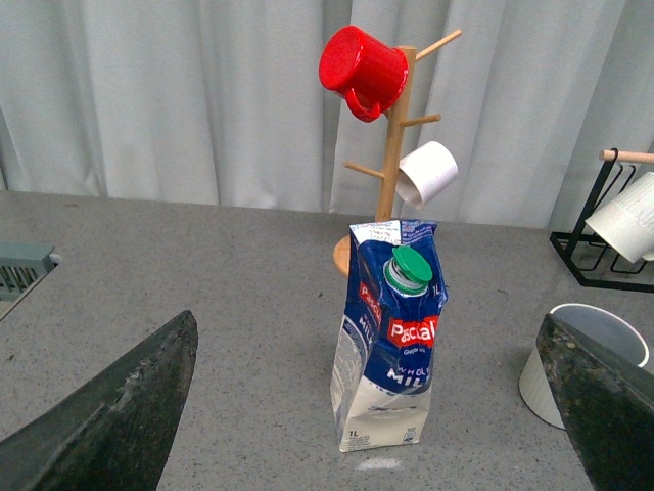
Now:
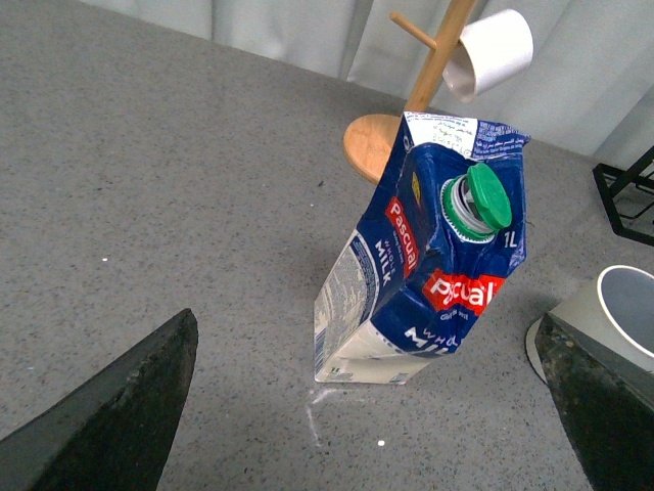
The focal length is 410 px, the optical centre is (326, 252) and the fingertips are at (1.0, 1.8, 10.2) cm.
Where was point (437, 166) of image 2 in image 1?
[376, 253]
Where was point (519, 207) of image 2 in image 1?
[437, 268]
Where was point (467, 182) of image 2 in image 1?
[394, 258]
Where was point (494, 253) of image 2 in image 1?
[428, 301]
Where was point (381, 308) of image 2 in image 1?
[368, 362]
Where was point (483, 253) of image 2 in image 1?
[422, 302]
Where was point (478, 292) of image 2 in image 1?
[425, 329]
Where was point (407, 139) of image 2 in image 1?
[355, 241]
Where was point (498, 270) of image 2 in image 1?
[433, 311]
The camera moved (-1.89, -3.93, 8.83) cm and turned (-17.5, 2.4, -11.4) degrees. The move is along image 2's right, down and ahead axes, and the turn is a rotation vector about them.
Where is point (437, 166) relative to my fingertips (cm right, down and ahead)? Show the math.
Same point in image 1: (376, 253)
Lens distortion: small
Corrected for the turn = (376, 253) rotated by (17.5, -2.4, 11.4) degrees = (372, 134)
Parallax in x = 372 − 437 = -65 px
Pixels from centre = 372 − 326 = 46 px
Depth = (focal length × move right − pixels from centre × move ahead) ÷ parallax = (410 × (-1.89) − 46 × 8.83) ÷ (-65) = (-774.9 − 406.18) ÷ (-65) = -1181.08 ÷ (-65) = 18.2 cm
Right of the camera = (x − centre x) × depth ÷ focal length = (437 − 326) × 18.2 ÷ 410 = 4.9 cm
Down from the camera = (y − centre y) × depth ÷ focal length = (166 − 252) × 18.2 ÷ 410 = -3.8 cm
Offset = (right, down, depth) − fingertips = (4.9, -3.8, 18.2) − (1.0, 1.8, 10.2) = (3.9, -5.6, 8.0) cm
Between the fingers? no
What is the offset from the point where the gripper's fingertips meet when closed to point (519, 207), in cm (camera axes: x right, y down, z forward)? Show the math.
Same point in image 1: (437, 268)
Lens distortion: small
Corrected for the turn = (437, 268) rotated by (17.5, -2.4, 11.4) degrees = (429, 162)
Parallax in x = 429 − 519 = -90 px
Pixels from centre = 429 − 326 = 103 px
Depth = (focal length × move right − pixels from centre × move ahead) ÷ parallax = (410 × (-1.89) − 103 × 8.83) ÷ (-90) = (-774.9 − 909.49) ÷ (-90) = -1684.39 ÷ (-90) = 18.7 cm
Right of the camera = (x − centre x) × depth ÷ focal length = (519 − 326) × 18.7 ÷ 410 = 8.8 cm
Down from the camera = (y − centre y) × depth ÷ focal length = (207 − 252) × 18.7 ÷ 410 = -2.1 cm
Offset = (right, down, depth) − fingertips = (8.8, -2.1, 18.7) − (1.0, 1.8, 10.2) = (7.8, -3.9, 8.5) cm
Between the fingers? no
